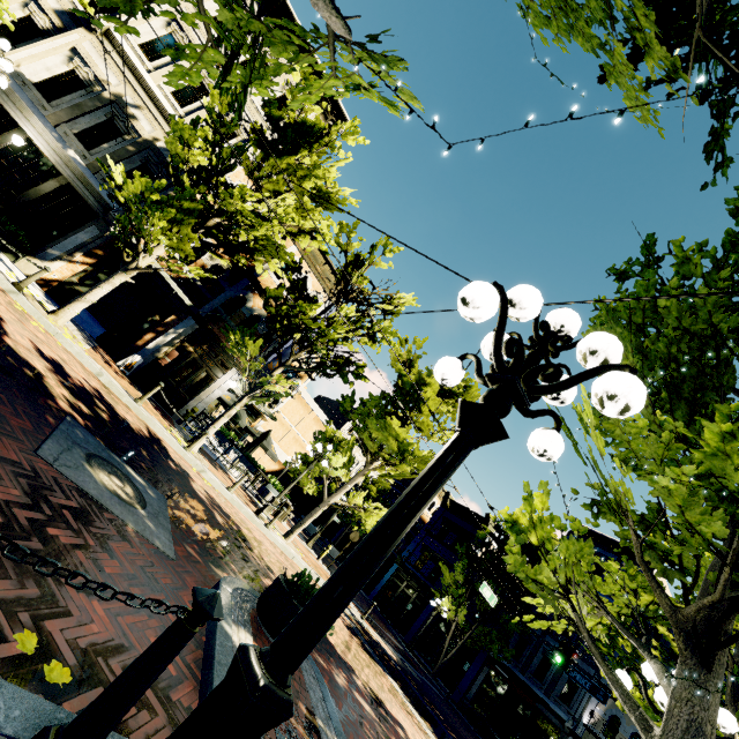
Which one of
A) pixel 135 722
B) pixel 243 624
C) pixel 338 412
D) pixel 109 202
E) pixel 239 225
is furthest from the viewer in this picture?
pixel 338 412

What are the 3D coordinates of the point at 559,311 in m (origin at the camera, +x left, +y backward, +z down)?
(-1.35, -2.63, -0.41)

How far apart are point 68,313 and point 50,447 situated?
25.1 ft

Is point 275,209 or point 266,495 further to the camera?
point 266,495

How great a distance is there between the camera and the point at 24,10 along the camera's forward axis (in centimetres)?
1188

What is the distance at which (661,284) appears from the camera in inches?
213

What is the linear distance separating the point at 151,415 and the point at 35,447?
26.5 ft

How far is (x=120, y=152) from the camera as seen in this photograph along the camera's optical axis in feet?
43.1

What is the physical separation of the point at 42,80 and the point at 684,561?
1959 centimetres

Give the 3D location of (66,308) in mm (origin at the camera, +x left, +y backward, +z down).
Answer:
(8177, -9969, -1635)

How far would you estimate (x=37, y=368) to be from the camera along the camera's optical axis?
6.20m

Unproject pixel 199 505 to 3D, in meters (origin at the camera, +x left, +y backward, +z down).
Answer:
(3.75, -8.13, 2.99)

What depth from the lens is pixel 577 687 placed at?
20547mm

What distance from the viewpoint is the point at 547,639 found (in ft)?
75.0

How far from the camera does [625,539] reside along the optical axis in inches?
143

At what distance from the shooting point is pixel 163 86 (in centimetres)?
1371

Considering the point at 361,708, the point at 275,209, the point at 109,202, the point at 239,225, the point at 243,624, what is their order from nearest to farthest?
the point at 243,624
the point at 361,708
the point at 239,225
the point at 275,209
the point at 109,202

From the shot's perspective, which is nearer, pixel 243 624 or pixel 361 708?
pixel 243 624

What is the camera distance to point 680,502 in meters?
2.82

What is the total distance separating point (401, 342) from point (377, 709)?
11938 millimetres

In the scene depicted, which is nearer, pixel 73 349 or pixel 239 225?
pixel 73 349

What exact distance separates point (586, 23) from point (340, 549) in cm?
4158

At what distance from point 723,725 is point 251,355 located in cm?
1283
